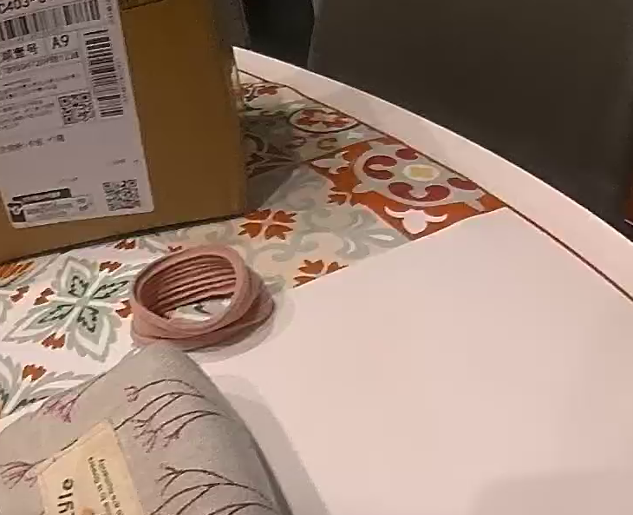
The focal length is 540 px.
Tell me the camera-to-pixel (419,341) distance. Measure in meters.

Around 0.185 m

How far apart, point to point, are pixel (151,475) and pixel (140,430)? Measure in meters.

Around 0.014 m

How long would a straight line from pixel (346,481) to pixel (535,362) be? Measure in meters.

Around 0.081 m

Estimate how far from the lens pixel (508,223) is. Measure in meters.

Around 0.244 m

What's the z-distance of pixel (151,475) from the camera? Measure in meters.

Around 0.115 m

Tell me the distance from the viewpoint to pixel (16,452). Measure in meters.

Around 0.134 m

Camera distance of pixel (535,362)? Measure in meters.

Around 0.175 m

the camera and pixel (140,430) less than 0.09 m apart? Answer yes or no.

No

